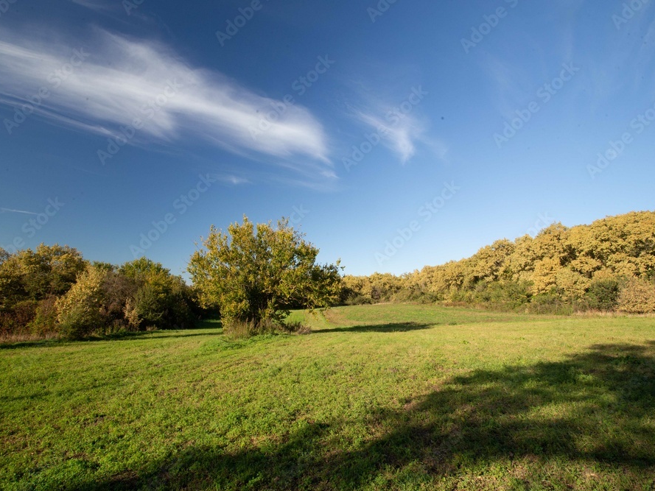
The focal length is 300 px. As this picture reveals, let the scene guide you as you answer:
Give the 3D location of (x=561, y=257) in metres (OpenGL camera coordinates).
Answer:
(34.06, -1.79, -43.54)

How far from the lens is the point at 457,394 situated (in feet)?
24.9

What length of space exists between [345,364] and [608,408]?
7135 millimetres

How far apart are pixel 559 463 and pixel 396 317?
37.2m

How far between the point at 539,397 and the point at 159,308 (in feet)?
120

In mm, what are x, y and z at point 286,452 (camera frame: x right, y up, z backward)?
(-664, -3437, -5045)

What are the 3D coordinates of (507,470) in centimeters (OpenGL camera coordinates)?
(265, -332, -441)

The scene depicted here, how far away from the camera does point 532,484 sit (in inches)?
160

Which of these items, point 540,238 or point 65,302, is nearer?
point 65,302

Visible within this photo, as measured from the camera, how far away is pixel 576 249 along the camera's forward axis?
41.7 m

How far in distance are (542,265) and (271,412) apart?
49.4 metres

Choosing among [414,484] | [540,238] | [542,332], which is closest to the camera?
[414,484]

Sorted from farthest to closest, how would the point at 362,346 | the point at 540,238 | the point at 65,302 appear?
the point at 540,238, the point at 65,302, the point at 362,346

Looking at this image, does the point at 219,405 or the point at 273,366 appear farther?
the point at 273,366

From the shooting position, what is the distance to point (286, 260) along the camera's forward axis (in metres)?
19.9

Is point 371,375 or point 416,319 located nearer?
point 371,375

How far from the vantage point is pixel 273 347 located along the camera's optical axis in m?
14.9

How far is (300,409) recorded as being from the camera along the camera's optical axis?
268 inches

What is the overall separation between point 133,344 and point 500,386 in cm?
1926

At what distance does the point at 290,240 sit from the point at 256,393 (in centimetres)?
1334

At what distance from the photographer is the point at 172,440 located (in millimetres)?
5505

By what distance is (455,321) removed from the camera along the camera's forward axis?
3278cm

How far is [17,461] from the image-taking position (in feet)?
16.0
